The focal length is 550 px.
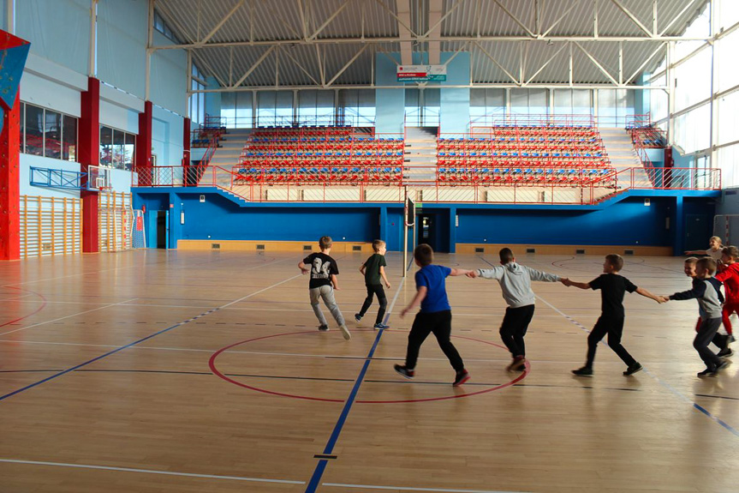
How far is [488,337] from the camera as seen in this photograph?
863 centimetres

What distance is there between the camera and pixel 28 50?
21.0 meters

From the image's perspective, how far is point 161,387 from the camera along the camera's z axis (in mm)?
5785

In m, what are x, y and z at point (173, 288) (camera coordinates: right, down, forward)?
(-5.07, 1.08, 14.14)

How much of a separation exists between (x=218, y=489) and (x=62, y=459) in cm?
134

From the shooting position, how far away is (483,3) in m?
31.5

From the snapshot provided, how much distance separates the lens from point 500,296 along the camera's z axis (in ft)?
44.5

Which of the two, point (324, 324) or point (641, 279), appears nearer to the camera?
point (324, 324)

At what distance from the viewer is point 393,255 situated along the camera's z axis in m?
29.2

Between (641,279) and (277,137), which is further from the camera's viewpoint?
(277,137)

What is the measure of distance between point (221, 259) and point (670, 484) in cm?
2261

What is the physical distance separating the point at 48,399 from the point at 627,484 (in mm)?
5136

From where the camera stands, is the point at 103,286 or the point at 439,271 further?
the point at 103,286

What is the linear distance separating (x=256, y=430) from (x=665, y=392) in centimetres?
427

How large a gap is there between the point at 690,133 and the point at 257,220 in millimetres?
26817

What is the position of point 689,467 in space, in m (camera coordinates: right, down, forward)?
(2.31, 1.59, 3.95)

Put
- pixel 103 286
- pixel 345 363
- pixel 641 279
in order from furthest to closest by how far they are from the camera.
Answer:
pixel 641 279
pixel 103 286
pixel 345 363

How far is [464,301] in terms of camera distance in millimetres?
12641

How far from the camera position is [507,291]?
6438 mm

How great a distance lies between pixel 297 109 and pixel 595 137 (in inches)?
850

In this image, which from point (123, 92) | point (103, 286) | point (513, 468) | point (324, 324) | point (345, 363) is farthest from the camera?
point (123, 92)

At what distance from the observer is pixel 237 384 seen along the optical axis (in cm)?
596

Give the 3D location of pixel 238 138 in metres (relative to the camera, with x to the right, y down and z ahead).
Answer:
(-9.48, -7.81, 39.59)
